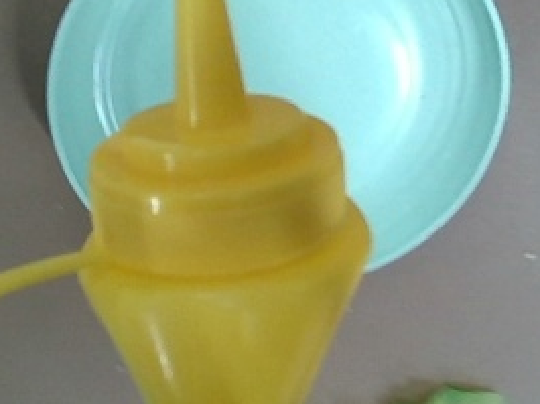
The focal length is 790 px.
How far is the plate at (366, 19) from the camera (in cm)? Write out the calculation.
Actual size ≈ 19.0 cm
Edge pixels: (67, 9), (504, 112)
Size in pixels = √((504 - 67)² + (112 - 9)²) = 449 px
Distance from the camera = focal length × actual size / size in pixels = 790 × 19.0 / 449 = 33.4 cm
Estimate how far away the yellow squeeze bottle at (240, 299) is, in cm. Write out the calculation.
Actual size ≈ 3.6 cm
Edge pixels: (85, 253), (336, 328)
Size in pixels = √((336 - 85)² + (328 - 253)²) = 262 px
Distance from the camera = focal length × actual size / size in pixels = 790 × 3.6 / 262 = 10.9 cm
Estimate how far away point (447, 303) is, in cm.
45.1
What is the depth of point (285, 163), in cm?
10.4
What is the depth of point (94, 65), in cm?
33.2
